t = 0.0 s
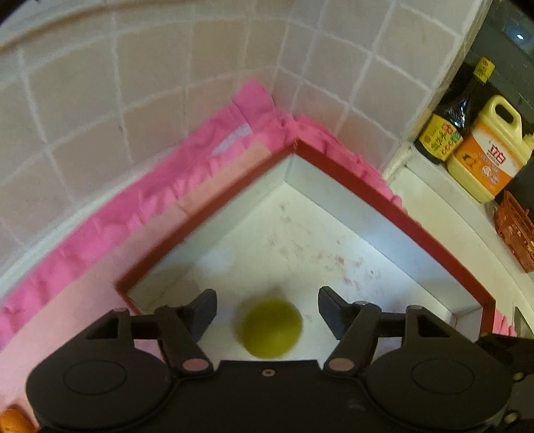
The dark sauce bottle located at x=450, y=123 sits 34 centimetres from the camera.
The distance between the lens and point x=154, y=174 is 24 centimetres.
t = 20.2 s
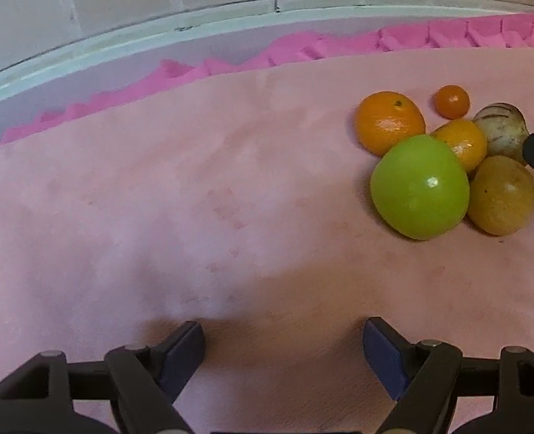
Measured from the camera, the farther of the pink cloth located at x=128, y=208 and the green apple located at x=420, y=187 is the pink cloth.
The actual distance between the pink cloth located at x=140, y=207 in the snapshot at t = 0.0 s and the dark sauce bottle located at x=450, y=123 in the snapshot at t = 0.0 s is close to 53 centimetres.
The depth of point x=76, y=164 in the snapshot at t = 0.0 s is 17 centimetres.
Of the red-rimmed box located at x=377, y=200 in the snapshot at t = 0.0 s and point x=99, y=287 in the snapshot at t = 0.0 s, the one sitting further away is the red-rimmed box located at x=377, y=200 in the snapshot at t = 0.0 s.
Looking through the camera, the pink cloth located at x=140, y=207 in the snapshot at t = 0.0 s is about 23 centimetres away.
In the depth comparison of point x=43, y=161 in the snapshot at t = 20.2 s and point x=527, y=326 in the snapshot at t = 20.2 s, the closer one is point x=527, y=326 in the snapshot at t = 20.2 s.
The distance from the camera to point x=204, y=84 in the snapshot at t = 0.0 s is 22 centimetres.
